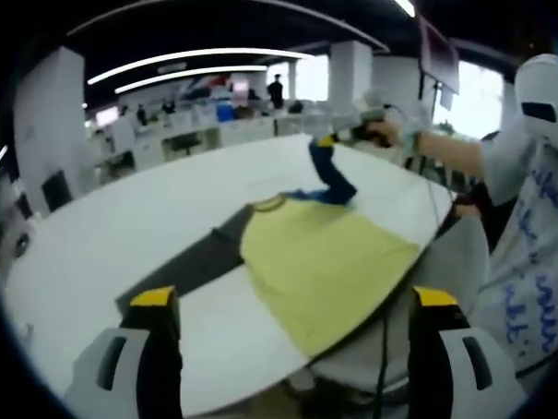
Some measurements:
Q1. Determine whether pixel <308, 119> or pixel <231, 251> is closer to the camera. Use a full sentence.
A1. In the depth comparison of pixel <308, 119> and pixel <231, 251>, the closer one is pixel <231, 251>.

Q2. Pixel <201, 122> from pixel <172, 326>, distance? No need to be exact. Use a full sentence.
A2. The distance separating pixel <201, 122> and pixel <172, 326> is roughly 268 cm.

Q3. What depth does the camera see pixel <172, 326> at? No need to be exact. Use a full sentence.
A3. The distance between the camera and pixel <172, 326> comes out to 7 cm.

Q4. What's the straight distance from pixel <312, 235> over to pixel <308, 119>? No need to be exact. Use a full sentence.
A4. In the real scene, pixel <312, 235> and pixel <308, 119> are separated by 248 cm, point to point.

